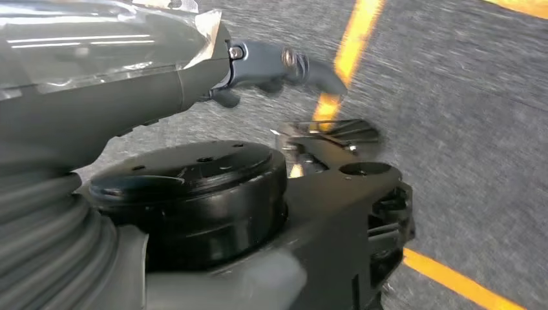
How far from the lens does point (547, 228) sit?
0.517 metres

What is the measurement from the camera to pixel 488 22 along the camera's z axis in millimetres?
481

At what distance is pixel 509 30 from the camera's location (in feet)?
1.552
